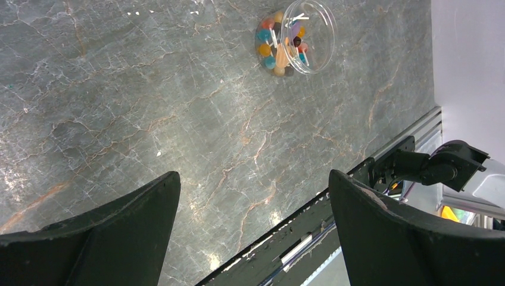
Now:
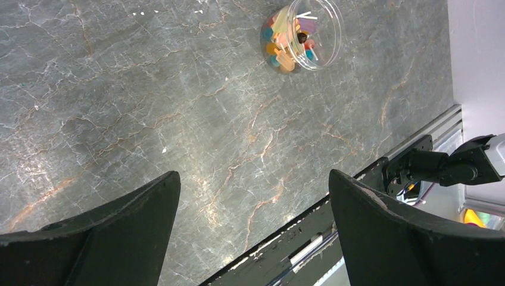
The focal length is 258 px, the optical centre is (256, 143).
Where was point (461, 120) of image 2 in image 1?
[440, 122]
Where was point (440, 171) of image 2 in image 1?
[423, 170]
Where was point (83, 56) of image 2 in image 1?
[75, 57]
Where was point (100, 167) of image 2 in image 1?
[93, 172]
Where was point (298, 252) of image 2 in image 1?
[289, 251]
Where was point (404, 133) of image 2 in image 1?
[389, 134]
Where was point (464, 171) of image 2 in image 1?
[445, 171]
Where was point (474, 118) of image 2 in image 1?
[452, 120]
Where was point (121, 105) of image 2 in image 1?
[115, 108]
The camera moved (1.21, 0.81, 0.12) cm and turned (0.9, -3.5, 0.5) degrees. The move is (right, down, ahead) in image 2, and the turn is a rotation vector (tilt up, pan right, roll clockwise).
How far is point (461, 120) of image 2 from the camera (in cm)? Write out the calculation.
Same point in image 1: (440, 122)
Lens distortion: small
Without the rotation = (440, 122) rotated by (-0.9, 3.5, -0.5) degrees = (464, 123)
Parallax in x = 464 - 461 = 3 px, too small to triangulate
Estimated depth ≈ 70.5 cm
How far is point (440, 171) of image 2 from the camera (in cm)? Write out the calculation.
Same point in image 1: (423, 170)
Lens distortion: small
Without the rotation = (423, 170) rotated by (-0.9, 3.5, -0.5) degrees = (447, 174)
Parallax in x = 447 - 440 = 7 px, too small to triangulate
Estimated depth ≈ 47.2 cm
